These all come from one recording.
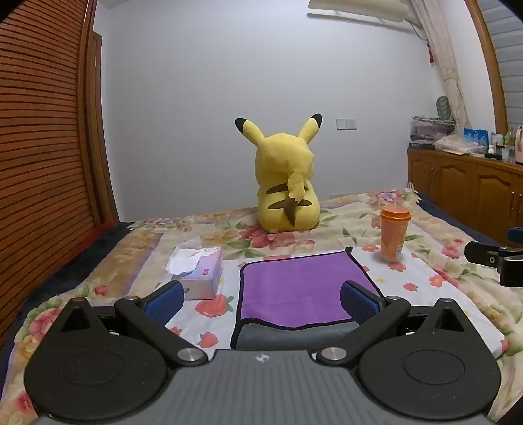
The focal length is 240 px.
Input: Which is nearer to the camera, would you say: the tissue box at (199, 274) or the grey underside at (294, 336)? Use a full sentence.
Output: When the tissue box at (199, 274) and the grey underside at (294, 336) are compared by distance to the camera, the closer is the grey underside.
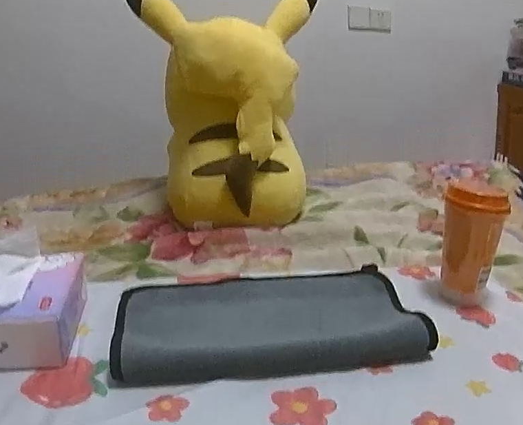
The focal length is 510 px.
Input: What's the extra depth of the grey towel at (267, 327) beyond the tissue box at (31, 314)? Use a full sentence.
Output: The front-to-back separation from the tissue box at (31, 314) back to the grey towel at (267, 327) is 6.6 cm.
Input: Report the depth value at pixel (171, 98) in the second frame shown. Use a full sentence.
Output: Looking through the camera, pixel (171, 98) in the second frame shown is about 85.7 cm away.
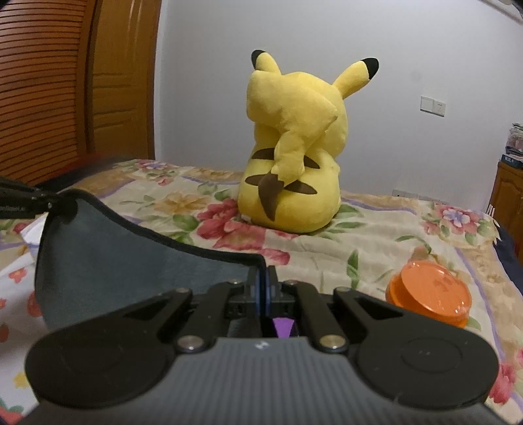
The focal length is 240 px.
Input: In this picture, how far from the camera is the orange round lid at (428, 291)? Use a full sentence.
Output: The camera depth at the orange round lid at (428, 291) is 14.5 cm.
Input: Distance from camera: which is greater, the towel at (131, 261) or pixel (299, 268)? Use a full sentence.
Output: Seen from the camera, of the towel at (131, 261) and pixel (299, 268) the further one is pixel (299, 268).
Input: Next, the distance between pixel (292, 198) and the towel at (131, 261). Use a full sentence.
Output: In the real scene, pixel (292, 198) and the towel at (131, 261) are separated by 35.5 cm, point to point.
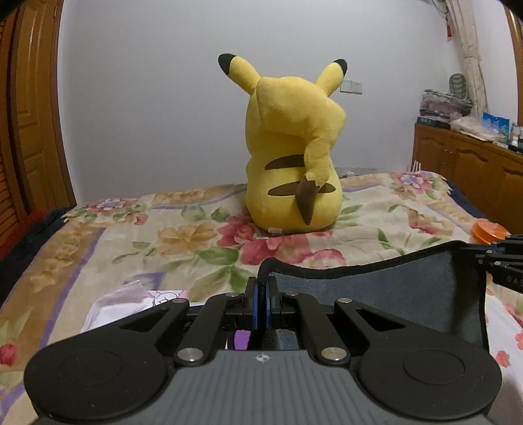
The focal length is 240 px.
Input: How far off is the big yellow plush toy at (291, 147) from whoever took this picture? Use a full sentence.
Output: Seen from the camera, the big yellow plush toy at (291, 147) lies at a depth of 48.9 cm.
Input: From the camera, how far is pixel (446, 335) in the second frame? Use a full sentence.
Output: Pixel (446, 335) in the second frame sits 50.0 cm from the camera.
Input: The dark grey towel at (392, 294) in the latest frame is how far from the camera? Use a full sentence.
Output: Looking through the camera, the dark grey towel at (392, 294) in the latest frame is about 19.8 cm away.
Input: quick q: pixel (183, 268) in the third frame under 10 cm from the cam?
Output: No.
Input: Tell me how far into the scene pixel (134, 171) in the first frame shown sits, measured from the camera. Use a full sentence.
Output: Pixel (134, 171) in the first frame shown has a depth from the camera of 173.8 cm.
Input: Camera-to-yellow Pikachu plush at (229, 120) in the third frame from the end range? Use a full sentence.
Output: The yellow Pikachu plush at (229, 120) in the third frame from the end lies at roughly 80.9 cm from the camera.
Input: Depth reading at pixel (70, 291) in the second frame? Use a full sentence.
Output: The estimated depth of pixel (70, 291) in the second frame from the camera is 47.3 cm.
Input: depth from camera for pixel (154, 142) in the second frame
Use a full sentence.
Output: The estimated depth of pixel (154, 142) in the second frame from the camera is 178.7 cm.
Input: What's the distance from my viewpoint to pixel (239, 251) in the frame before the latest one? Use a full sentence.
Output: In camera coordinates, pixel (239, 251) in the frame before the latest one has a depth of 45.6 cm.
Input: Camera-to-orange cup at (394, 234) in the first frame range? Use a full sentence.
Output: From the lens, the orange cup at (394, 234) in the first frame is about 53.6 cm away.
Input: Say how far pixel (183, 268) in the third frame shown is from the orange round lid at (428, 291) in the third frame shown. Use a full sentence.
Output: The vector from pixel (183, 268) in the third frame shown to the orange round lid at (428, 291) in the third frame shown has a length of 19.2 cm.
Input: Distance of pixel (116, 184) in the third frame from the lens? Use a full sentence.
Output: The picture puts pixel (116, 184) in the third frame at a depth of 66.9 cm.
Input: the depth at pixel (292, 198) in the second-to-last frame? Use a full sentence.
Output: The z-distance from the camera to pixel (292, 198) in the second-to-last frame is 48.4 cm.
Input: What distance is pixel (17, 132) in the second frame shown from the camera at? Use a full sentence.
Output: The distance from the camera to pixel (17, 132) in the second frame shown is 167.1 cm.
